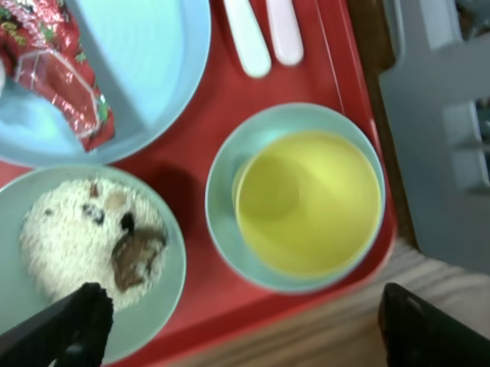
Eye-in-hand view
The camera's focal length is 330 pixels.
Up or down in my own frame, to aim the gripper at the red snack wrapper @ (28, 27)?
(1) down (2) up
2
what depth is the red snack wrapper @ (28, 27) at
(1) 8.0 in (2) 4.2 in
1
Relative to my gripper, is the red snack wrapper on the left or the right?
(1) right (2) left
2
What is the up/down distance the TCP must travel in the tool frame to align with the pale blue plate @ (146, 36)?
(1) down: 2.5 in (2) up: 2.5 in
2
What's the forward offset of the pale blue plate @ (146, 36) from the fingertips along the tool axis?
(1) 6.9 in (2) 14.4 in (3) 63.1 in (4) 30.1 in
1
